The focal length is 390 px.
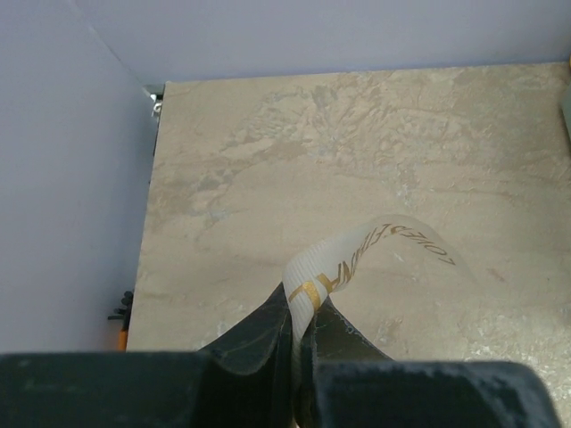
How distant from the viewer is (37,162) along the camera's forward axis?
265mm

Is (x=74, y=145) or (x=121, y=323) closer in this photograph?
(x=74, y=145)

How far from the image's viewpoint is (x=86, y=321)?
305mm

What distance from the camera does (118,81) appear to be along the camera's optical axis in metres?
0.352

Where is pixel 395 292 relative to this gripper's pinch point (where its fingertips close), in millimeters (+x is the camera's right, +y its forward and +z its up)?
(75, 135, -34)

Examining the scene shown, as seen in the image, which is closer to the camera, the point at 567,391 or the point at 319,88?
the point at 567,391

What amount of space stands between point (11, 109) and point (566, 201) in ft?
1.273

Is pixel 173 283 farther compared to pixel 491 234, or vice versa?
pixel 173 283

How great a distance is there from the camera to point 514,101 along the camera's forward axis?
311 mm

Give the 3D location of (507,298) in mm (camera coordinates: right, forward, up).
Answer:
(163, 266, -62)

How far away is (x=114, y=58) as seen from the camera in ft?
1.142

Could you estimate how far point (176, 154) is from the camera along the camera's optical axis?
1.162ft

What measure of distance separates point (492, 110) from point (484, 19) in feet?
0.238

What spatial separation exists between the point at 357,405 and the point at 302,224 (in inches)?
11.14

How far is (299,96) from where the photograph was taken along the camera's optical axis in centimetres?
35.0

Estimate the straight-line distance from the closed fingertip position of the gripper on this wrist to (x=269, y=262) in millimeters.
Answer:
161

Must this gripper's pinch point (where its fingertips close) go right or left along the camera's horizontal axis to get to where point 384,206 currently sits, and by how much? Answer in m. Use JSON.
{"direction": "right", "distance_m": 0.072}

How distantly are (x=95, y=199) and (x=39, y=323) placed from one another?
10.0 cm

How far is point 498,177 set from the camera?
0.294 meters

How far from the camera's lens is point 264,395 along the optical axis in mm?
50

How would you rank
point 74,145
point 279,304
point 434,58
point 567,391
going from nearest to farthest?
point 279,304 → point 567,391 → point 74,145 → point 434,58

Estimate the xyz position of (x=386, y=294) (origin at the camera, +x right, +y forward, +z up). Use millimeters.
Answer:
(77, 283, -61)

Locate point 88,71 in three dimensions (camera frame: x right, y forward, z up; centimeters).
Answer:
(-15.2, 31.5, 11.1)

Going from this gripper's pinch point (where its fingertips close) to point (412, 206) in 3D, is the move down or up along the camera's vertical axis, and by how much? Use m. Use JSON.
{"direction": "up", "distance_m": 0.031}

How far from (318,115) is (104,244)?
0.686ft

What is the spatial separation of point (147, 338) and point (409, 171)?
9.69 inches

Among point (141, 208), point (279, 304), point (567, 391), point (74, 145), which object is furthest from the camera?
point (141, 208)
